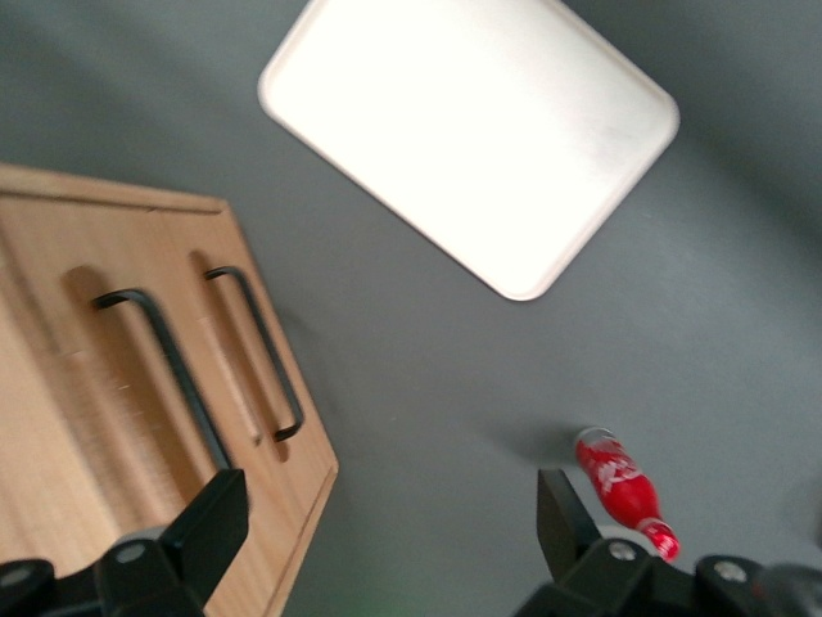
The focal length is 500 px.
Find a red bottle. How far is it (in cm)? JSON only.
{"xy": [626, 491], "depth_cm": 46.9}
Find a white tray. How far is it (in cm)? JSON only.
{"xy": [489, 118], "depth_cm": 53.3}
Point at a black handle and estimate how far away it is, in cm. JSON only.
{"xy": [233, 270], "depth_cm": 45.5}
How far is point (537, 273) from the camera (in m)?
0.560
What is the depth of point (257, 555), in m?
0.361
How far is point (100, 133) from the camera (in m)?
0.550
